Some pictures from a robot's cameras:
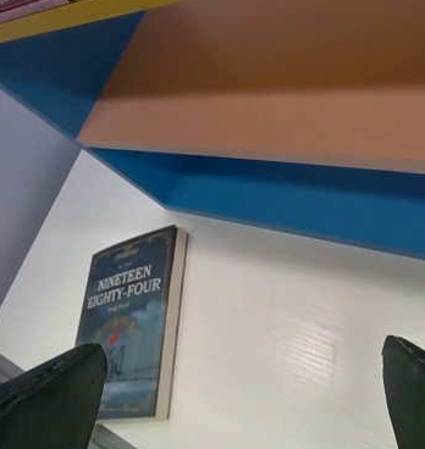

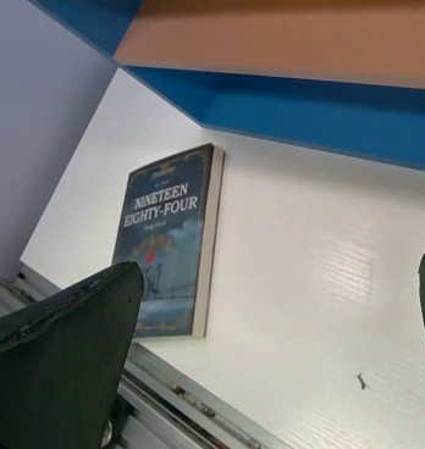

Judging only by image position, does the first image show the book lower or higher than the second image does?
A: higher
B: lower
B
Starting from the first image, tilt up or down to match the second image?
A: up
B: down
B
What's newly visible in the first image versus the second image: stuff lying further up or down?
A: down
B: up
B
